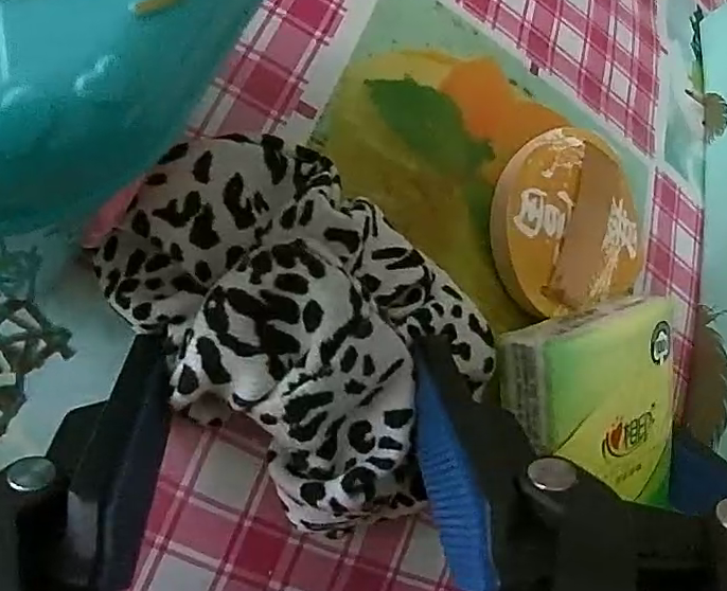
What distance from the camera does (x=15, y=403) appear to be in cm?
11.1

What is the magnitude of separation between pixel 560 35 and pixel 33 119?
7.90 inches

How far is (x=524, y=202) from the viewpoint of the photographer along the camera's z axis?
0.155 metres

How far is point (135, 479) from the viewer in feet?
0.292

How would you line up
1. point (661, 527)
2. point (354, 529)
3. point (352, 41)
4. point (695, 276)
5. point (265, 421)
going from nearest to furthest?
point (661, 527)
point (265, 421)
point (354, 529)
point (352, 41)
point (695, 276)

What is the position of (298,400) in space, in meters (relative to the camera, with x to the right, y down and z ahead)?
(-0.010, 0.017, 0.103)

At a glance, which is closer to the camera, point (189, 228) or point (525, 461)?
point (525, 461)

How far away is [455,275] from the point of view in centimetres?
16.3

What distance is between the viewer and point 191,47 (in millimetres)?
53

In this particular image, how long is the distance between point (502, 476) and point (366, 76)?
0.370ft

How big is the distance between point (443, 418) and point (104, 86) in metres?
0.071

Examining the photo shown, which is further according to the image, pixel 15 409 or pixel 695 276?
pixel 695 276

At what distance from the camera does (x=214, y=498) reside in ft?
0.416

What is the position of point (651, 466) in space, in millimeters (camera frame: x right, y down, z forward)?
(72, 45, 149)

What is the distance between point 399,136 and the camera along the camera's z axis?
0.163 m

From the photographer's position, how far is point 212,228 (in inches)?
4.52

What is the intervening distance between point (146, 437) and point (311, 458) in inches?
1.15
